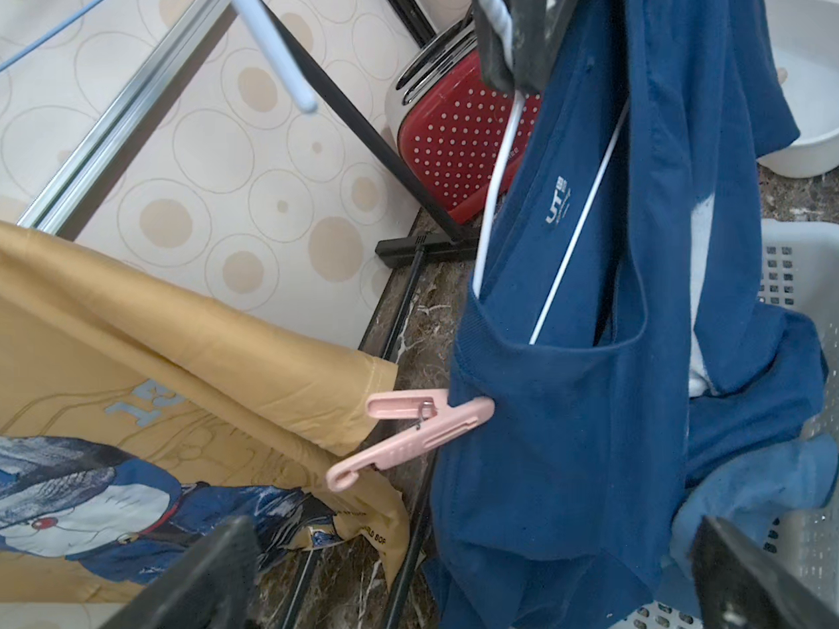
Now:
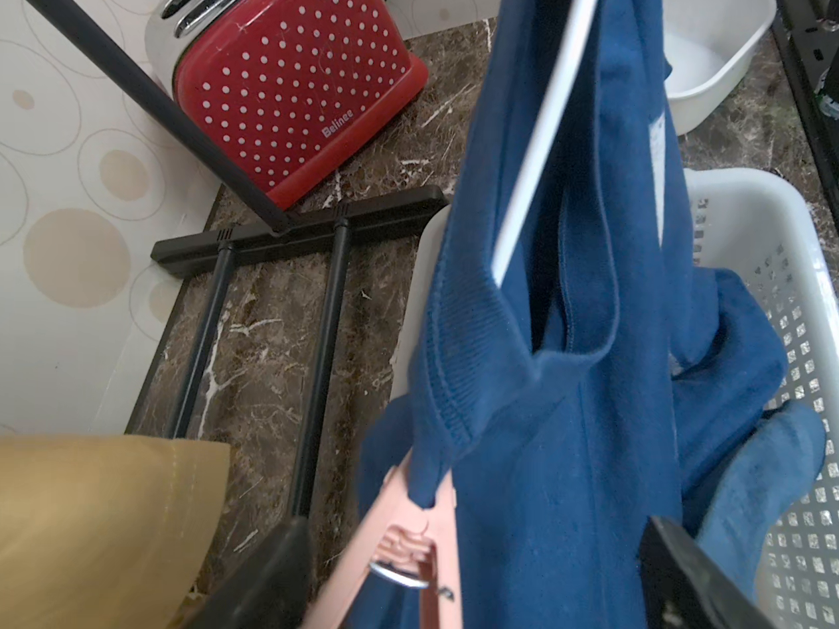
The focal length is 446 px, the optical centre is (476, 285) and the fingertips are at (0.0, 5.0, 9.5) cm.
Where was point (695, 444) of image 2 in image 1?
[708, 445]
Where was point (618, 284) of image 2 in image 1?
[648, 311]
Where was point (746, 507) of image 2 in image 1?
[724, 491]
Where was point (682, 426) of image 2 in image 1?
[696, 429]
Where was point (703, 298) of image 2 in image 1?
[760, 336]
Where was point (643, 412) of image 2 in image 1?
[659, 411]
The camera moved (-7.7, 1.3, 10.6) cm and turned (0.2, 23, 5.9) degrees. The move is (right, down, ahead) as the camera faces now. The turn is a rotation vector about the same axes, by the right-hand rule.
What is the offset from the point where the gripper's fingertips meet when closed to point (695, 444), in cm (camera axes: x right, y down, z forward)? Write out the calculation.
In image 1: (708, 445)
Lens distortion: small
Without the rotation = (708, 445) rotated by (-0.2, -23, -5.9) degrees = (524, 415)
Disparity in x = 524 - 695 = -171 px
Pixels from centre = 524 - 476 = 48 px
Depth = (focal length * move right - pixels from centre * move ahead) / disparity = (446 * (-7.7) - 48 * 10.6) / (-171) = (-3434.2 - 508.8) / (-171) = -3943 / (-171) = 23.1 cm
Right of the camera ≈ 11.3 cm
Down from the camera ≈ 7.7 cm
Offset = (right, down, depth) - fingertips = (11.3, 7.7, 23.1) - (0.0, 5.0, 9.5) = (11.3, 2.7, 13.6) cm
Between the fingers? no
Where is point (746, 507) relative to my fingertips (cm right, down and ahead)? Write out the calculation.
In image 1: (724, 491)
Lens distortion: small
Without the rotation = (724, 491) rotated by (-0.2, -23, -5.9) degrees = (541, 452)
Disparity in x = 541 - 746 = -205 px
Pixels from centre = 541 - 476 = 65 px
Depth = (focal length * move right - pixels from centre * move ahead) / disparity = (446 * (-7.7) - 65 * 10.6) / (-205) = (-3434.2 - 689) / (-205) = -4123.2 / (-205) = 20.1 cm
Right of the camera ≈ 12.2 cm
Down from the camera ≈ 9.4 cm
Offset = (right, down, depth) - fingertips = (12.2, 9.4, 20.1) - (0.0, 5.0, 9.5) = (12.2, 4.4, 10.6) cm
Between the fingers? no
